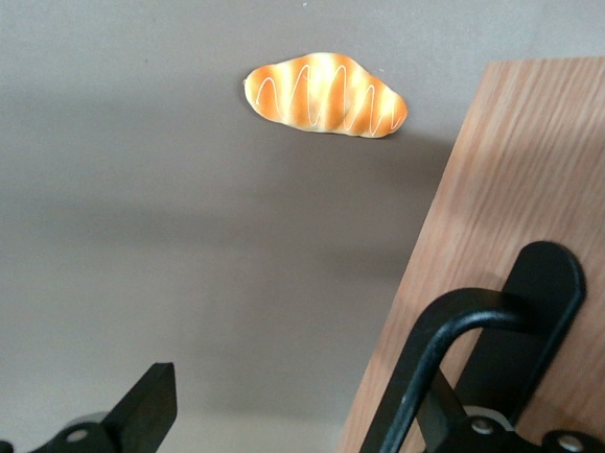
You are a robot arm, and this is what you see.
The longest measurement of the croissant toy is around one hundred thirty-two millimetres.
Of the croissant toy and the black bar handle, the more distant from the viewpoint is the croissant toy.
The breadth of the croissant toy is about sixty millimetres.
